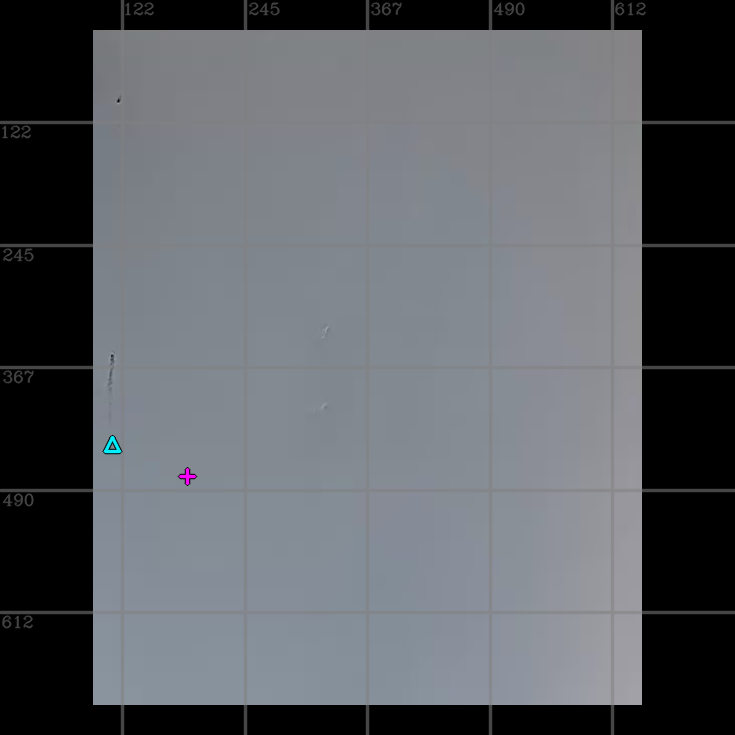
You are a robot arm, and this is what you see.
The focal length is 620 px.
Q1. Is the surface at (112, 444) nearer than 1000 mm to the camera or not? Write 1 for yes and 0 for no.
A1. 1

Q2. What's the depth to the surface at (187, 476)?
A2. approximately 507 mm

